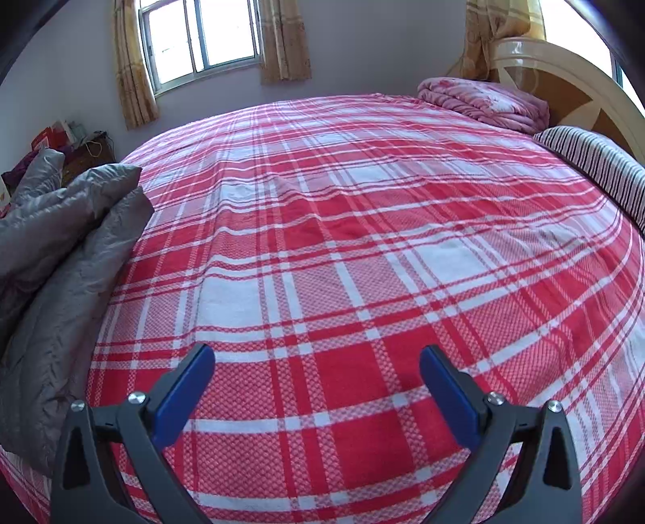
The bare plaid sheet at (363, 226) to the folded pink quilt at (488, 101), how far?
Best guess: 0.878 m.
What's the depth to the bare plaid sheet at (363, 226)?
About 0.202 m.
Give the depth of the folded pink quilt at (488, 101) relative to the camera.
Around 0.537 m.
Estimate, in the real 3D scene, the distance from the surface at (356, 360) to the surface at (468, 165).
I get 0.329 m.
The surface at (461, 462) is how far from the camera?
The surface at (461, 462) sits about 0.076 m away.
Of the two, the surface at (318, 246) and the surface at (290, 456), which is closest to the camera?
That would be the surface at (290, 456).
Report the depth value at the surface at (318, 365).
0.124 m or so.
Can you tell me whether the surface at (468, 165) or the surface at (356, 360) is closer to the camera?
Closer: the surface at (356, 360)
